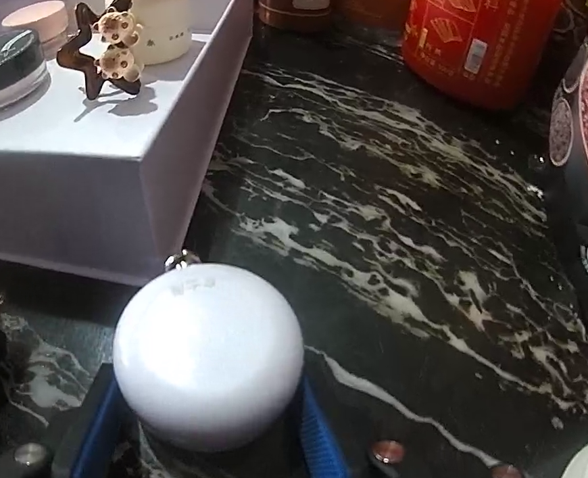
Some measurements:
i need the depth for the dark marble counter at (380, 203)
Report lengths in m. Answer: About 0.19 m
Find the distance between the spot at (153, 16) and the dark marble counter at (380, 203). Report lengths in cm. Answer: About 17 cm
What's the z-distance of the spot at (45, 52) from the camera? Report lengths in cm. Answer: About 24 cm
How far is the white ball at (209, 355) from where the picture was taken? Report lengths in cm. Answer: About 9 cm
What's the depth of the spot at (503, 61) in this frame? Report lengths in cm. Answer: About 23 cm
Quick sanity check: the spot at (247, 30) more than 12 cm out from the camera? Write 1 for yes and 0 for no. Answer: 1
